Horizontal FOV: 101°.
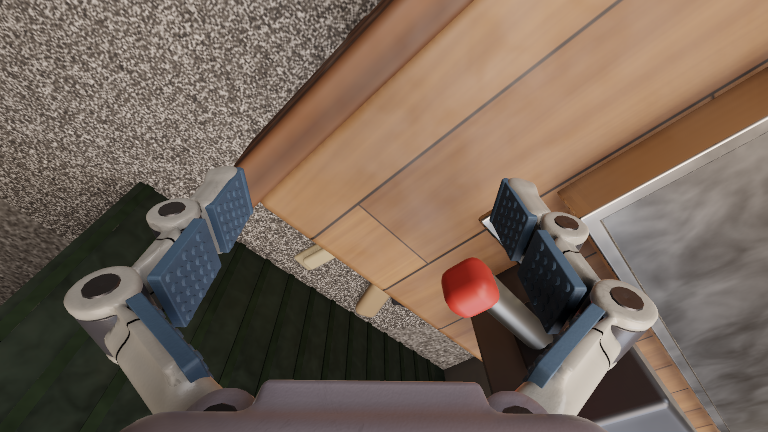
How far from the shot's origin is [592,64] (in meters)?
0.19

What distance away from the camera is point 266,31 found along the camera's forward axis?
783 mm

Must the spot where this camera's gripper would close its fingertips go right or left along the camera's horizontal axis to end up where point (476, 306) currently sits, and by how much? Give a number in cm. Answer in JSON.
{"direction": "right", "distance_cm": 5.3}

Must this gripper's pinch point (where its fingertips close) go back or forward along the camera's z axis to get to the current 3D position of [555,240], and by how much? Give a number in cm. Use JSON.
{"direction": "back", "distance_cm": 3.6}

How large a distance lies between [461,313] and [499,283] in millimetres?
40

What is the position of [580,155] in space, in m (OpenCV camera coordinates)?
(0.138, -0.042, 0.225)

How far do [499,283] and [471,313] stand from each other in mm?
37

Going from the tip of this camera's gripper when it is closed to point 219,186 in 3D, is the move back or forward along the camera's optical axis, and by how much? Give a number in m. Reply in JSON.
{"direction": "back", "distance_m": 0.023}

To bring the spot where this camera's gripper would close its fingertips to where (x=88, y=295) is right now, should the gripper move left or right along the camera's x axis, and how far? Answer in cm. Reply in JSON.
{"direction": "left", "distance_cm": 6.5}

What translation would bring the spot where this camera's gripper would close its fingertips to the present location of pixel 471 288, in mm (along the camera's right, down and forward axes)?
(49, 47, 25)

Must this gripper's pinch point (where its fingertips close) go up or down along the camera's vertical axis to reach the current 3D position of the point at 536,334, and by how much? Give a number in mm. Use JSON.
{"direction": "down", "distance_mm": 91}

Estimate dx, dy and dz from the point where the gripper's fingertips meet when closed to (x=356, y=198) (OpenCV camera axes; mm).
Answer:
(-17, -4, 103)

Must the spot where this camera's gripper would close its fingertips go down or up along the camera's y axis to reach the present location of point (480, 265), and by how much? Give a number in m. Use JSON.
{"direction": "down", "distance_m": 0.037}

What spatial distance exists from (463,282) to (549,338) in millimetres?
109

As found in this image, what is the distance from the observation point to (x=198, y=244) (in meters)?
0.10

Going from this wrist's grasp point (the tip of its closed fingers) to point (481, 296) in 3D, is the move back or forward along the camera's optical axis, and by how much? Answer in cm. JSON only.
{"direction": "forward", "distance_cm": 2.4}

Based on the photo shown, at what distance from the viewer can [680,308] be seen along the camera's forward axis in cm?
32.3

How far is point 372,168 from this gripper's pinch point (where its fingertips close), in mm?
91

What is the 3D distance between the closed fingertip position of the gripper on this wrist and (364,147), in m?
0.09

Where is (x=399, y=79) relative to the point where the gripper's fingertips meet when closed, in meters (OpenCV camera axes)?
(0.014, -0.072, 0.052)
